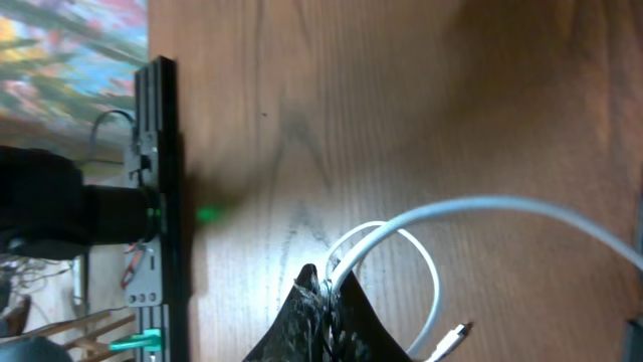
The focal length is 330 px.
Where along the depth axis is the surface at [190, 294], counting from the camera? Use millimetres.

About 359 mm from the camera.

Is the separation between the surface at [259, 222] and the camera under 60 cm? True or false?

True.

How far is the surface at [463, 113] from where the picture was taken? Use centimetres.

Around 23.4 cm.

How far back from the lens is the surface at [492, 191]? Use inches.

Close to 8.6 in.

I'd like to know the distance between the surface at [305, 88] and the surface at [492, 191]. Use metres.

It's about 0.185 m.

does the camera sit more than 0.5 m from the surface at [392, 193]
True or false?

False.

